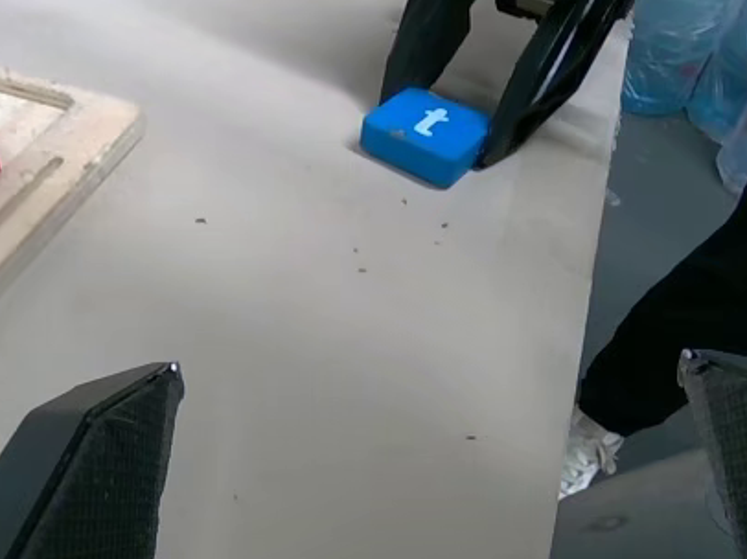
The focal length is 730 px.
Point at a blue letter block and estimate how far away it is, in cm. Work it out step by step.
Position in the image: (420, 131)
Endpoints: (372, 112), (475, 156)
Apparent size = √((475 - 372)² + (156 - 112)²) = 112 px
Actual size ≈ 3.3 cm
Distance = focal length · actual size / apparent size = 730 · 3.3 / 112 = 21.5 cm
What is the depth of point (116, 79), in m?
0.218
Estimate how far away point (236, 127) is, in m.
0.212
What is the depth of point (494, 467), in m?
0.147
